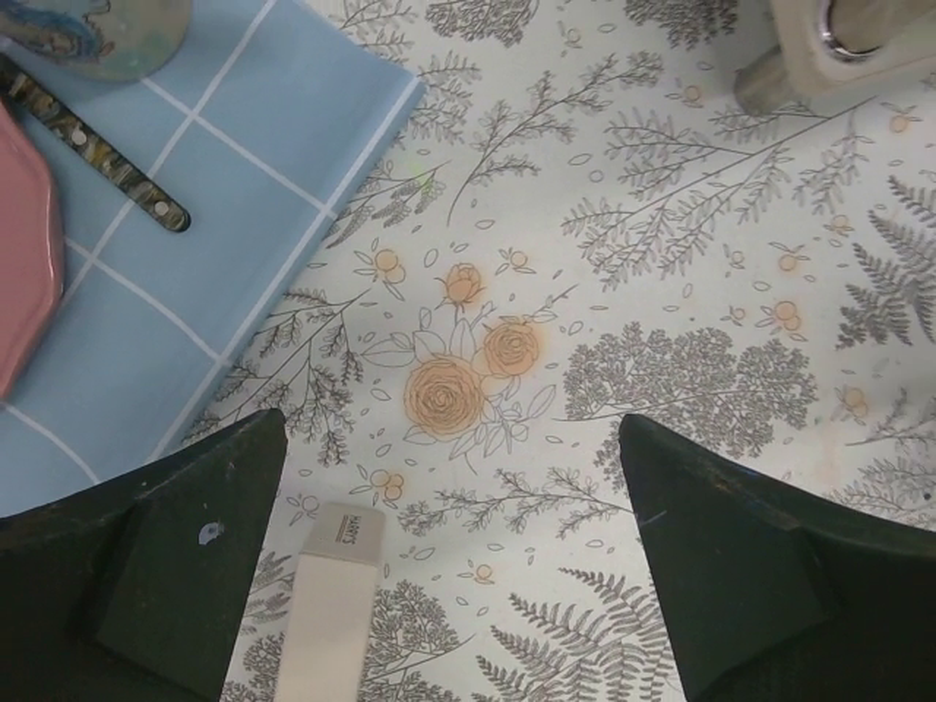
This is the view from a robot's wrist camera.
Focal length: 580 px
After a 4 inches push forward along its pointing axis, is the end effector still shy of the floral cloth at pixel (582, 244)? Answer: Yes.
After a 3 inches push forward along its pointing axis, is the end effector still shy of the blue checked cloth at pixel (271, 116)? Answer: Yes.
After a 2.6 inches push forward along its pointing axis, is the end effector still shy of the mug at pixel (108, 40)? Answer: Yes.
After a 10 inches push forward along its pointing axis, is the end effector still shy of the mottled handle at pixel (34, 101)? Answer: No.
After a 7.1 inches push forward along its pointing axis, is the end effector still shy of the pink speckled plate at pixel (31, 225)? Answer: No.
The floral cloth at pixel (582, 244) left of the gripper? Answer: No.
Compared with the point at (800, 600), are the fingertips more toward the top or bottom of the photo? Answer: Top.
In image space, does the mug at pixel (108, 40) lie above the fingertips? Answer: Yes.
